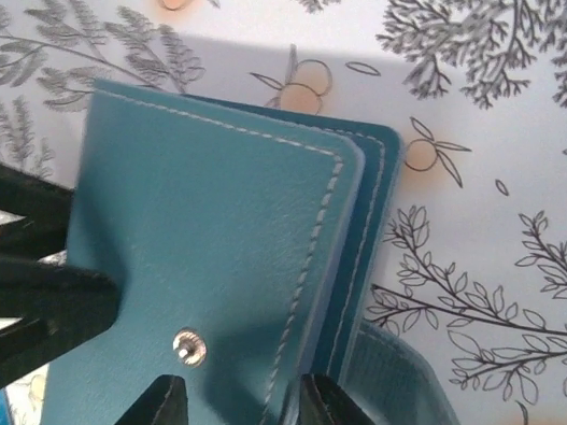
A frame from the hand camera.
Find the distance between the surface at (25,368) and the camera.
Approximately 10 centimeters
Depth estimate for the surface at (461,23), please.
Approximately 10 centimeters
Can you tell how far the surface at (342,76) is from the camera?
Approximately 11 centimeters
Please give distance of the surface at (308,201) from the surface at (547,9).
Approximately 6 centimeters
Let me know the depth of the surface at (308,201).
Approximately 8 centimeters
